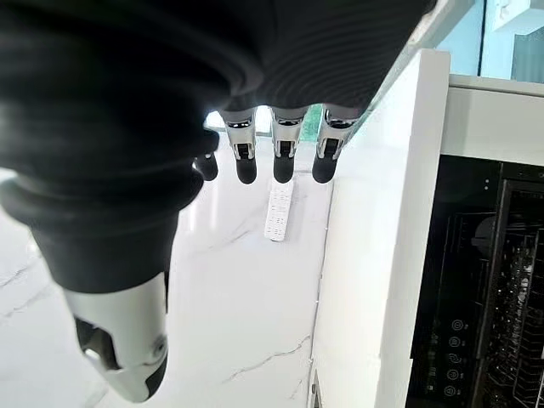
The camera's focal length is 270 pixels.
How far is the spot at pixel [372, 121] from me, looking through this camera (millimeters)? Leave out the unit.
485
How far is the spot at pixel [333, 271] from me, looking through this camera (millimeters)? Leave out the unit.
630
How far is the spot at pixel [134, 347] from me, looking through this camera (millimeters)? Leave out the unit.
71
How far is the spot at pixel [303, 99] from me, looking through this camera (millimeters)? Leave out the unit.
85
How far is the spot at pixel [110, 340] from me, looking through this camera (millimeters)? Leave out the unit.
68
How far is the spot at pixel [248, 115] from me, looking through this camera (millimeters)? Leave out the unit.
123
